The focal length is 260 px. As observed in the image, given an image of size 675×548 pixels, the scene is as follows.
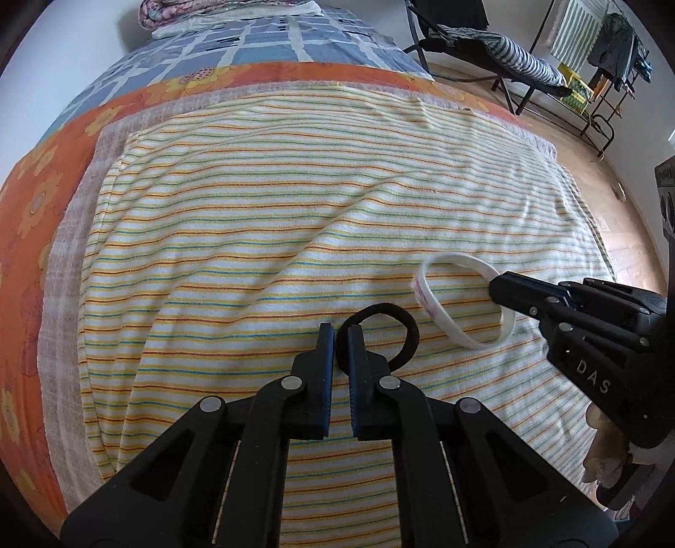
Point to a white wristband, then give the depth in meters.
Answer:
[455, 328], 0.132 meters

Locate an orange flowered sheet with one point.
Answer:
(25, 210)

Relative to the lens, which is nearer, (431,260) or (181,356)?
(181,356)

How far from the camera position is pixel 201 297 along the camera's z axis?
0.407 feet

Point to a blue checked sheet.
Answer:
(262, 47)

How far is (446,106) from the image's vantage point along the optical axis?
25.8cm

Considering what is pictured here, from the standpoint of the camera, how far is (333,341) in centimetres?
11.0

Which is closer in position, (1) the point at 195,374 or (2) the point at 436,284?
(1) the point at 195,374

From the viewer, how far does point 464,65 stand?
1.248 metres

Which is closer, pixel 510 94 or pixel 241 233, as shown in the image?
pixel 241 233

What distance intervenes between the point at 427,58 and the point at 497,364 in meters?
1.901

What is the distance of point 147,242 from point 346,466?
6.75 inches

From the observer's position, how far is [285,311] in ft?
0.420

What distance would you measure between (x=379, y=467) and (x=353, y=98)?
11.73 inches

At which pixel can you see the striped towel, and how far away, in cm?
(253, 219), 14.9 cm

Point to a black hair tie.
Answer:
[405, 327]

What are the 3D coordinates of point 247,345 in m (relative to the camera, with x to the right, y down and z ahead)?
(-0.045, 0.039, 0.118)

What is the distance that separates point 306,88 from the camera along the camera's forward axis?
0.709 feet

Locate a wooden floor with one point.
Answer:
(633, 235)

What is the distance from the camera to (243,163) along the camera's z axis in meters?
0.166

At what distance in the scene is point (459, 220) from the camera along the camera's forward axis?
17.6cm

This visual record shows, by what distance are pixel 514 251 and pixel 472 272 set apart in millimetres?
58

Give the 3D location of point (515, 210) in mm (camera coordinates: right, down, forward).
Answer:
(164, -51, 197)
